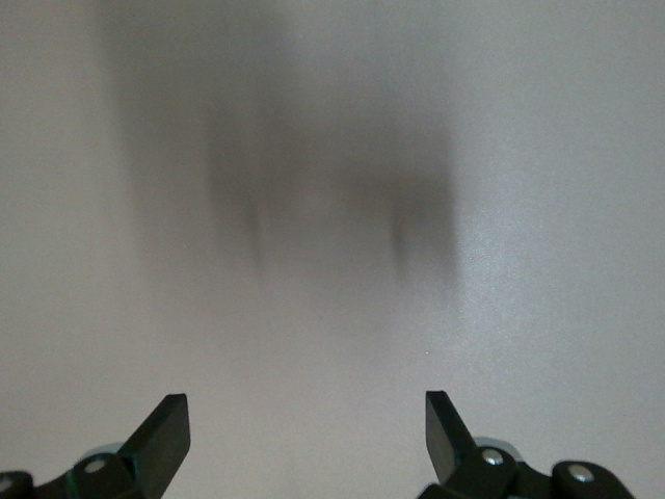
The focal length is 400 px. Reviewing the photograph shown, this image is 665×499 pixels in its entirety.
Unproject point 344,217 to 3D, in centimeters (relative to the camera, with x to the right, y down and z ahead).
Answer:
(0.6, -2.1, 25.8)

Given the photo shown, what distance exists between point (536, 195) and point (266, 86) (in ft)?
0.58

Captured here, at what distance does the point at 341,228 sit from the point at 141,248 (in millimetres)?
151

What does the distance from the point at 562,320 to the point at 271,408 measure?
0.20m

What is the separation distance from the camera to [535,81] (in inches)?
8.79

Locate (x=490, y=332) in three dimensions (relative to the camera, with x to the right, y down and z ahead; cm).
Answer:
(9.6, 5.0, 24.8)

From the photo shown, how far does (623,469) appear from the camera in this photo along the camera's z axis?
242 mm

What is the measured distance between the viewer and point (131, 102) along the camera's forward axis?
279 mm

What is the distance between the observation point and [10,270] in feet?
1.07

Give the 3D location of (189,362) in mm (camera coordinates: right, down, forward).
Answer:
(-109, 83, 299)

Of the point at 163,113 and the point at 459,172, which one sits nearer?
the point at 459,172

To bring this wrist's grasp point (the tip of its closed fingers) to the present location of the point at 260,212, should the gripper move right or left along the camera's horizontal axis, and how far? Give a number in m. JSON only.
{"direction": "left", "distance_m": 0.039}

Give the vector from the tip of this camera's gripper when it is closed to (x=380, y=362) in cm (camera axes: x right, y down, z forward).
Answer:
(4.1, 1.4, 10.3)

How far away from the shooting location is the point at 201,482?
1.027 ft

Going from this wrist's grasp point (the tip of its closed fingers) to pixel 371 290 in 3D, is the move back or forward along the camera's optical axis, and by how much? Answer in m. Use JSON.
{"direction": "forward", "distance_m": 0.097}

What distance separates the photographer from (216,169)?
0.27 m

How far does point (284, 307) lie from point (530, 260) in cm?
15.9

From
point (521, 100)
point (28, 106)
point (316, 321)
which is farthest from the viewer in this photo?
point (28, 106)

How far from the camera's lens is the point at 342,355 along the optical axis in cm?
27.2

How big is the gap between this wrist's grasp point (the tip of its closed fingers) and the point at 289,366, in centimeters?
12.2

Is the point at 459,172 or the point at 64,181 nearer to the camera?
the point at 459,172

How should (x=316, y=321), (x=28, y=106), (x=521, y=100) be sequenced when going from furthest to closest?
(x=28, y=106) → (x=316, y=321) → (x=521, y=100)

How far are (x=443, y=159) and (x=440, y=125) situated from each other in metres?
0.02

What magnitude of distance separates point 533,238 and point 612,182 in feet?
0.17

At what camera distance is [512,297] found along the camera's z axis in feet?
0.80

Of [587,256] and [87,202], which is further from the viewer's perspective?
[87,202]

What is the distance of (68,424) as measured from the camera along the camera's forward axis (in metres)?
0.33
